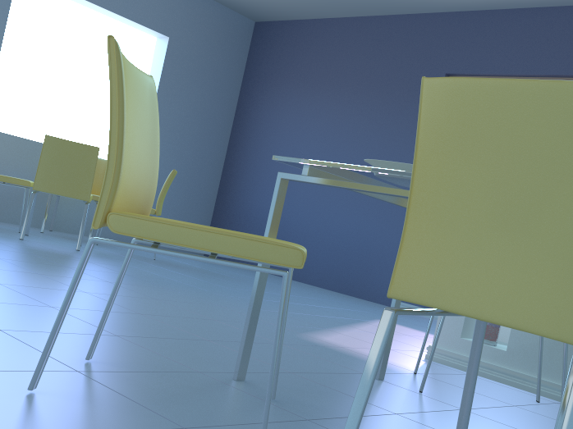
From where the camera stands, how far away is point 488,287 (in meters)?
1.09

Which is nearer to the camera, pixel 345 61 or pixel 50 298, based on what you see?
pixel 50 298

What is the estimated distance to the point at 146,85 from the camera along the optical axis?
1698 mm

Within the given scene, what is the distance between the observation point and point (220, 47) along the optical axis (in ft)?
24.4

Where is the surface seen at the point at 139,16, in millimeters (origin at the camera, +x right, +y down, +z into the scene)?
(-1324, -1783, 6746)

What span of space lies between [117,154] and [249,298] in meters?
2.79

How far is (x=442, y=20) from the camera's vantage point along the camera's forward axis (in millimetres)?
6072

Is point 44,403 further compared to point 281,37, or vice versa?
point 281,37

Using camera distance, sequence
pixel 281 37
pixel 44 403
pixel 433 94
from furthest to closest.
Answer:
pixel 281 37
pixel 44 403
pixel 433 94

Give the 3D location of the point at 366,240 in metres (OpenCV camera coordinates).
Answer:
(0.69, 0.23, 6.22)

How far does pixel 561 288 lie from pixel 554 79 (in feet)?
15.6

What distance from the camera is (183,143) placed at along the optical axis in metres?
7.27

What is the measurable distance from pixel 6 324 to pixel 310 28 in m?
5.63

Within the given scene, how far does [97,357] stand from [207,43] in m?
5.86

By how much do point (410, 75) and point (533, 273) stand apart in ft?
17.6

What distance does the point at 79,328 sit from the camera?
216cm

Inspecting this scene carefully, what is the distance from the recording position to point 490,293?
3.55 ft

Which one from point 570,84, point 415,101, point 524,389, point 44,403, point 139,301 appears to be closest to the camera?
point 570,84

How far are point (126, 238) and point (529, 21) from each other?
4.03 meters

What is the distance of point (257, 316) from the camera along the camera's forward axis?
190 cm

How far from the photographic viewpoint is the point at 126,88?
1464mm

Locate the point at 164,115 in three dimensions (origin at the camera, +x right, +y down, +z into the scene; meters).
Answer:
(-1.16, -0.94, 7.07)

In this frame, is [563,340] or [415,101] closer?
[563,340]
